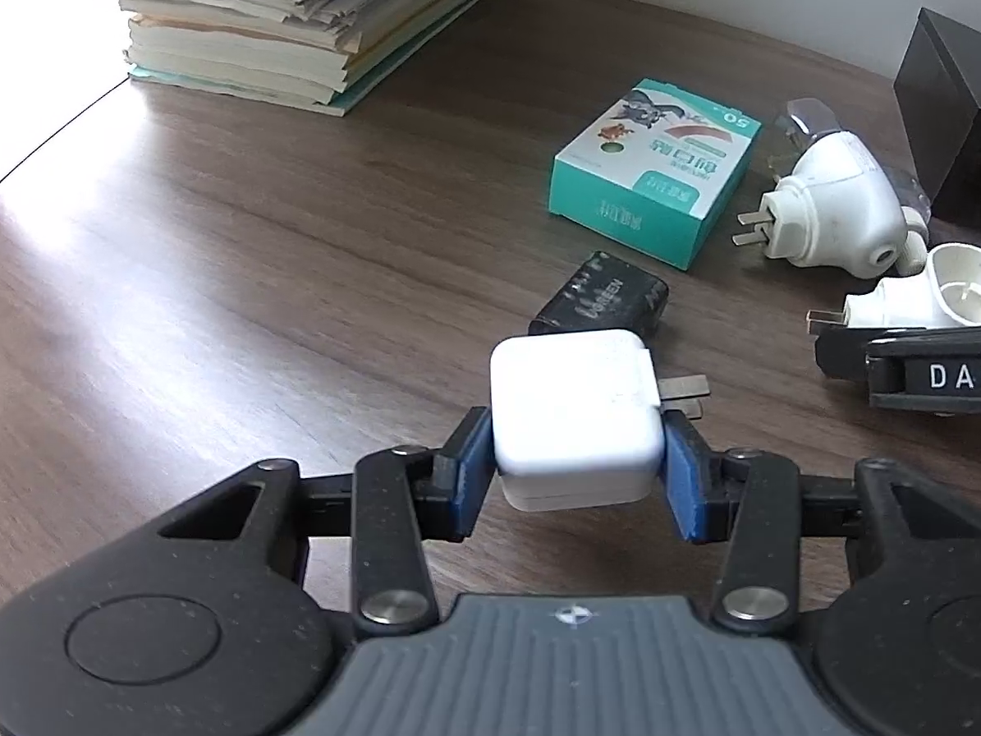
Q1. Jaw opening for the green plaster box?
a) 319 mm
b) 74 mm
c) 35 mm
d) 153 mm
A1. b)

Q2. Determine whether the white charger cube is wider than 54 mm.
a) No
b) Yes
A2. a)

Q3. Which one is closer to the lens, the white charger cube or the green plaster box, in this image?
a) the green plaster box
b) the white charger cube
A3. b)

